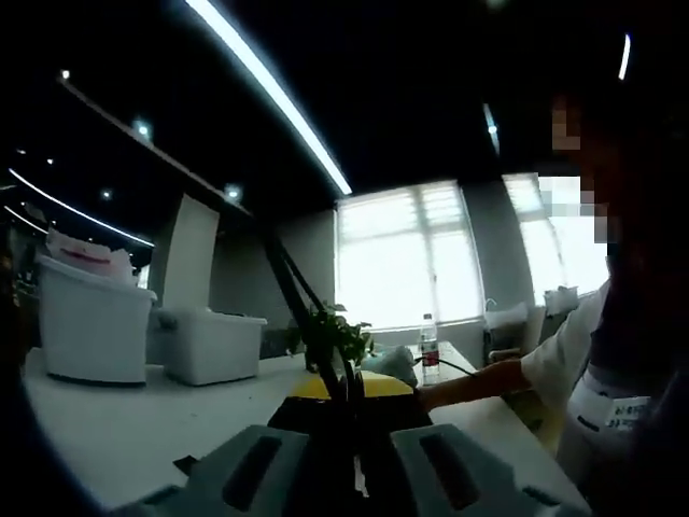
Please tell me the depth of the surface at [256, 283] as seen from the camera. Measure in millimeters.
3337 millimeters
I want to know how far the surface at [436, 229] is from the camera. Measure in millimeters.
2624 millimeters
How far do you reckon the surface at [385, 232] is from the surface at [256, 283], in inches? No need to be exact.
83 inches
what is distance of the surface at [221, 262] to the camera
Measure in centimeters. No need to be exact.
385 centimeters
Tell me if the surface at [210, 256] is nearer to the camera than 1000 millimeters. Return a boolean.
False
